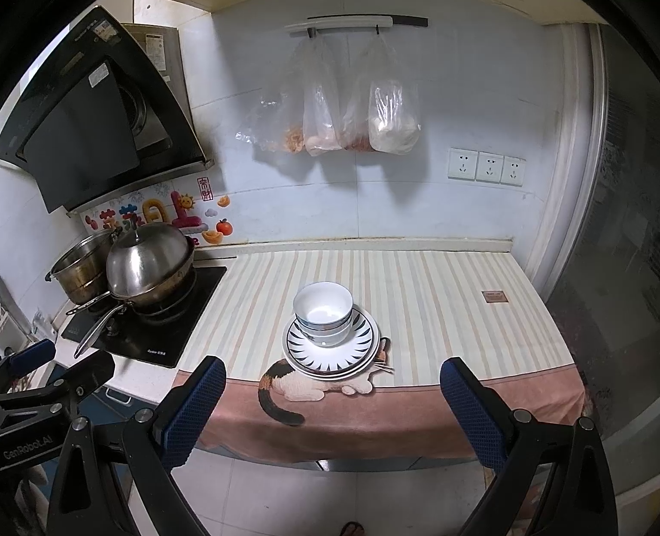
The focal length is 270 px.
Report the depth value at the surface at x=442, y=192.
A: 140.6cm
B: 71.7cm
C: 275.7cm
B
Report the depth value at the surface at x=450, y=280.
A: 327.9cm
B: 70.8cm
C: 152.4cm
B
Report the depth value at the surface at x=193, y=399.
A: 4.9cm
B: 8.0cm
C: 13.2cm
B
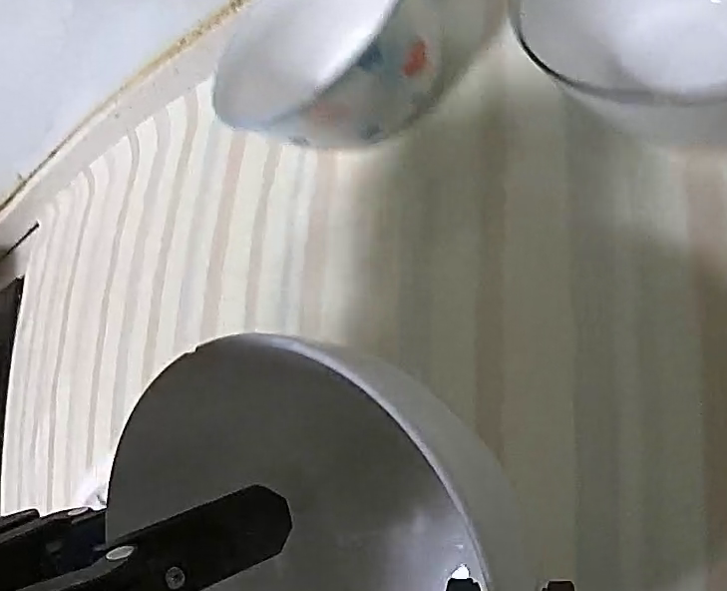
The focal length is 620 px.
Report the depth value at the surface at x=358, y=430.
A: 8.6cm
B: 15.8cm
B
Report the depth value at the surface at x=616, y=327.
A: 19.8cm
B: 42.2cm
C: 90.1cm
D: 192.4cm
A
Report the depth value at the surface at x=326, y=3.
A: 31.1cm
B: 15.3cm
A
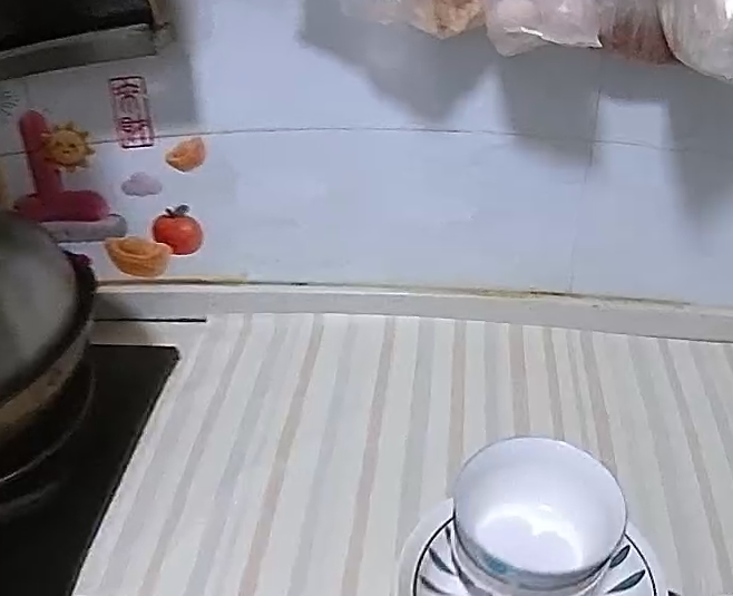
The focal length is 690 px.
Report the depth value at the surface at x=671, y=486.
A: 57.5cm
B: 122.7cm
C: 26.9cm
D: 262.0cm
A
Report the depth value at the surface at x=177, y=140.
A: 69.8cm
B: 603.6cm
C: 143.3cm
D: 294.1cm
A
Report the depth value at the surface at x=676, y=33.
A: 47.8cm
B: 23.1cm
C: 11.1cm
A
